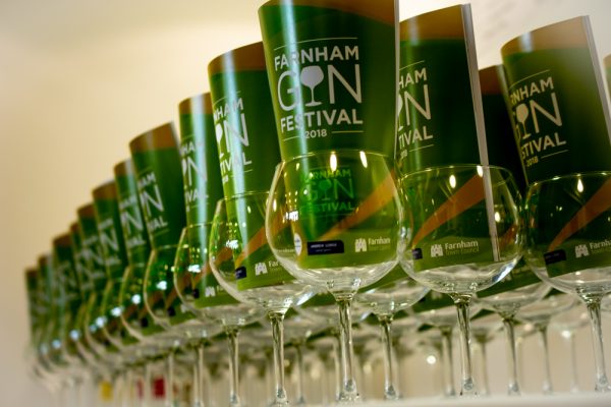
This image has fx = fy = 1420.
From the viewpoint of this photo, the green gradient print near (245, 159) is 1.207m away.
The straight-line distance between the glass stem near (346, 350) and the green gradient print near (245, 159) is 0.242m.
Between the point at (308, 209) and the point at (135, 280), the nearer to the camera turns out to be the point at (308, 209).
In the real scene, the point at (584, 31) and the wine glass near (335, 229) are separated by 0.288m, point to point.
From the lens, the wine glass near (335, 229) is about 1.016m away.
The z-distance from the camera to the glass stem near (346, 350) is 1.031m.
